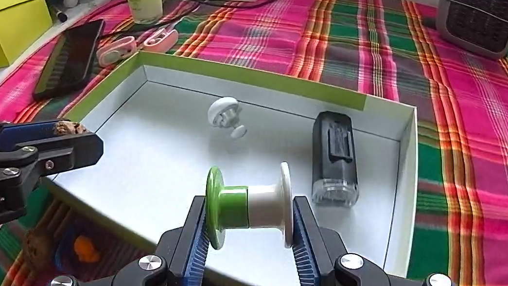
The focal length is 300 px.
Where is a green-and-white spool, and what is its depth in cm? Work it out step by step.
Location: (231, 206)
Endpoints: (205, 207), (291, 204)
Apparent span = √((291 − 205)² + (207 − 204)²) = 86 px
Actual span ≈ 3.0 cm
Distance = focal length × actual span ÷ apparent span = 300 × 3.0 ÷ 86 = 10.5 cm
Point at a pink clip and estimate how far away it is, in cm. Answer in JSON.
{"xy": [117, 50], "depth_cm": 31.5}
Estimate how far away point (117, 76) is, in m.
0.246
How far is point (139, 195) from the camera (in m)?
0.192
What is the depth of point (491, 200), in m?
0.164
